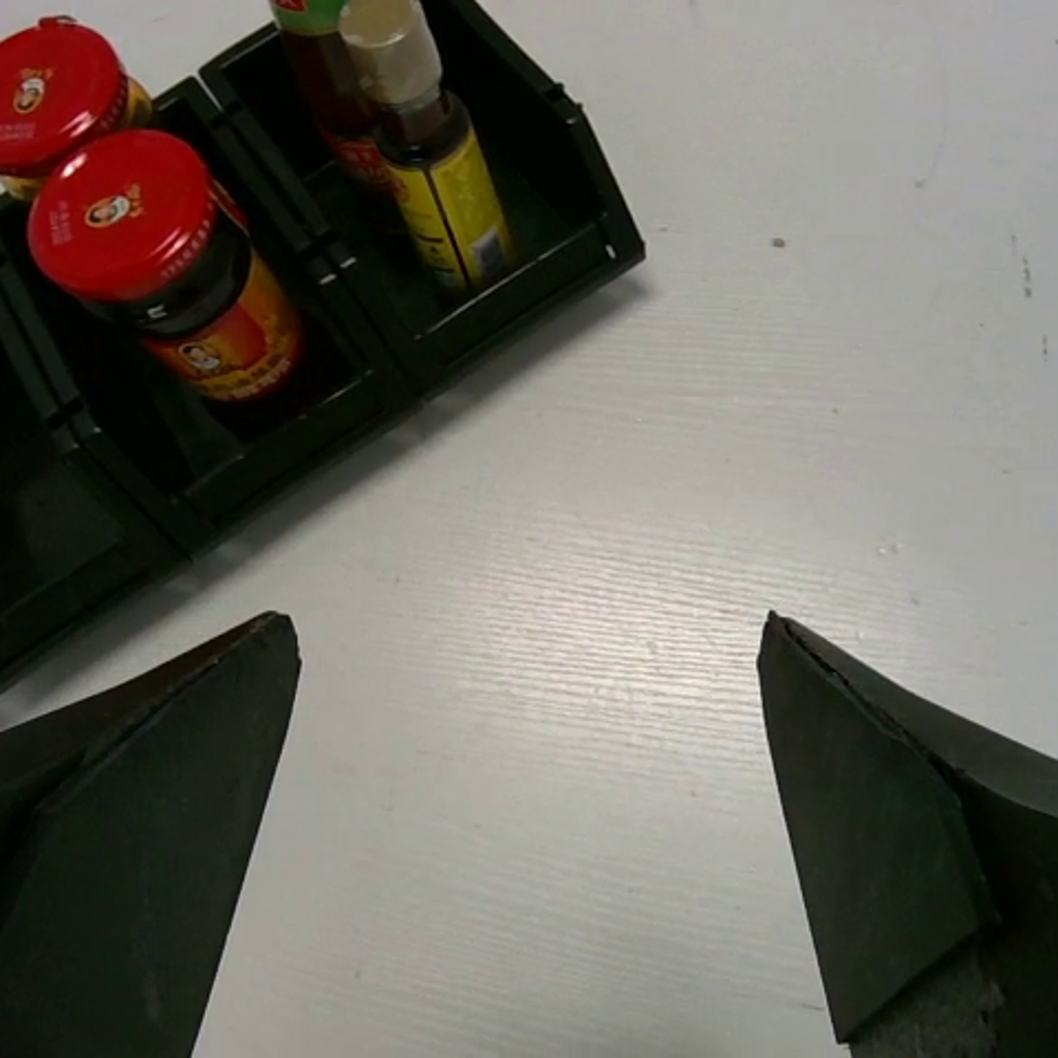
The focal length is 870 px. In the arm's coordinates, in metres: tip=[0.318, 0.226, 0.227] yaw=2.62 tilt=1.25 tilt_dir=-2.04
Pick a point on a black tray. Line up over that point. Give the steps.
Black tray: at (574, 230)
Going straight down, the gripper lands at: (630, 768)
Error right in the picture ~ -0.015 m
Error up in the picture ~ 0.223 m
Picture right, in the arm's axes = (cos(yaw), sin(yaw)) = (cos(2.62), sin(2.62)) = (-0.867, 0.498)
Picture up, in the arm's axes = (-sin(yaw), cos(yaw)) = (-0.498, -0.867)
Move = error right * picture right + error up * picture up = -0.015 * (-0.867, 0.498) + 0.223 * (-0.498, -0.867) = (-0.098, -0.201) m
Target = tip + move = (0.318, 0.226) + (-0.098, -0.201) = (0.220, 0.025) m
Distance to move = sqrt((-0.098)**2 + (-0.201)**2) = 0.224 m
Lined up before moving (within 0.02 m)? 0.224 >= 0.02, so no
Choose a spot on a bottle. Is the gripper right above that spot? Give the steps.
Bottle: at (426, 142)
Going straight down, the gripper lands at: (630, 768)
Error right in the picture ~ -0.060 m
Error up in the picture ~ 0.213 m
Picture right, in the arm's axes = (cos(yaw), sin(yaw)) = (cos(2.62), sin(2.62)) = (-0.867, 0.498)
Picture up, in the arm's axes = (-sin(yaw), cos(yaw)) = (-0.498, -0.867)
Move = error right * picture right + error up * picture up = -0.060 * (-0.867, 0.498) + 0.213 * (-0.498, -0.867) = (-0.054, -0.215) m
Target = tip + move = (0.318, 0.226) + (-0.054, -0.215) = (0.264, 0.011) m
Distance to move = sqrt((-0.054)**2 + (-0.215)**2) = 0.222 m
Lined up (within 0.02 m)? 0.222 >= 0.02, so no
